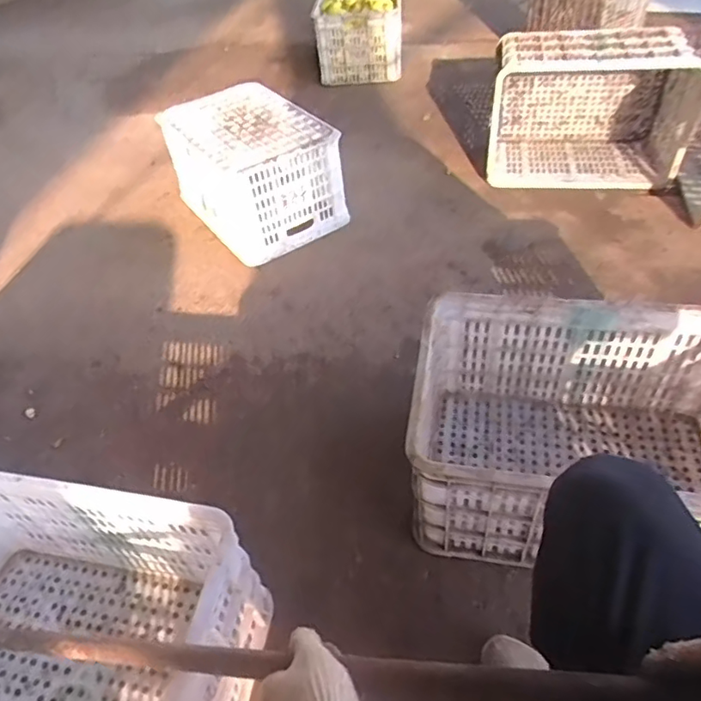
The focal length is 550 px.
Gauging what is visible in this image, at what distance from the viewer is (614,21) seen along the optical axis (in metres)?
2.090

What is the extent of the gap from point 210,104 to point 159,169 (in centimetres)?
41.9

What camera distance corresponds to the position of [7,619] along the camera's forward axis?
0.892 metres

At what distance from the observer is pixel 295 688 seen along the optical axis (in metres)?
0.457

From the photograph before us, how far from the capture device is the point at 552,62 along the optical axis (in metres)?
1.396

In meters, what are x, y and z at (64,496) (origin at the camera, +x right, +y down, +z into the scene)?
(-0.395, 0.201, 0.767)

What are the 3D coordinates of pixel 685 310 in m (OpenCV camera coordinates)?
(0.529, -0.063, 0.867)

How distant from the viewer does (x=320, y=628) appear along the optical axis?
885 millimetres

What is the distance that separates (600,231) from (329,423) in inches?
35.67

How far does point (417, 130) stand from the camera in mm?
1849

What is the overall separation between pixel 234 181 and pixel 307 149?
0.203 m

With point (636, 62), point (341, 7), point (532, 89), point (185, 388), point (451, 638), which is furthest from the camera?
point (341, 7)

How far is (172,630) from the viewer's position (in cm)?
85.8

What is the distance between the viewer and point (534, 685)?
0.401 metres

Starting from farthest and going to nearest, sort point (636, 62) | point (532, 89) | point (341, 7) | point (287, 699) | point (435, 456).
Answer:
point (341, 7) > point (532, 89) > point (636, 62) > point (435, 456) > point (287, 699)

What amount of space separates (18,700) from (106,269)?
1072 mm

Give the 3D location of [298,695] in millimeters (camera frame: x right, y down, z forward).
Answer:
(-42, 275, 449)

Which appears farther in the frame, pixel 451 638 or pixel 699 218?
pixel 699 218

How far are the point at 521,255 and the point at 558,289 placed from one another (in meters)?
0.135

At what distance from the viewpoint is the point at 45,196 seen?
173.3 cm

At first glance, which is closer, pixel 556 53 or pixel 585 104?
pixel 556 53

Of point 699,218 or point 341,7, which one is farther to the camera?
point 341,7

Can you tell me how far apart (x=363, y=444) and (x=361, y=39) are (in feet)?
5.241
